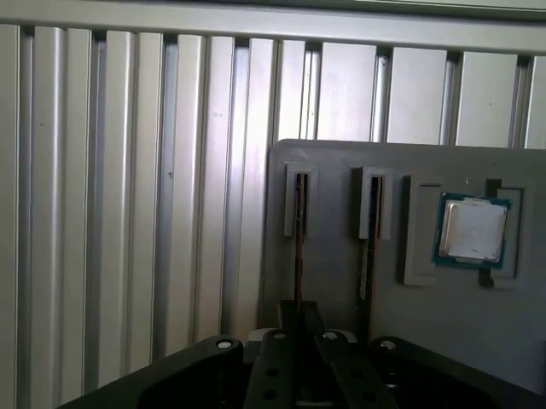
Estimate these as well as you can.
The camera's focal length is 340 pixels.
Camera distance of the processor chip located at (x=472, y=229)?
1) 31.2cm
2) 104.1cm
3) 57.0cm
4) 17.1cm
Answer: 4) 17.1cm
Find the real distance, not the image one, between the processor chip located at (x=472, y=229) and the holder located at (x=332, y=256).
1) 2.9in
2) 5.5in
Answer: 1) 2.9in
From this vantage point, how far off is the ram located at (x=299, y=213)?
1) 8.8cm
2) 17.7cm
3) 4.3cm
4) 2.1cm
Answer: 2) 17.7cm
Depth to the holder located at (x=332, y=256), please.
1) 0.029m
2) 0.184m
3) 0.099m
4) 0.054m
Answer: 2) 0.184m
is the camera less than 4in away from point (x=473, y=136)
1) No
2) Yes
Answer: 1) No
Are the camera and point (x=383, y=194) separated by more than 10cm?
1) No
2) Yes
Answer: 2) Yes
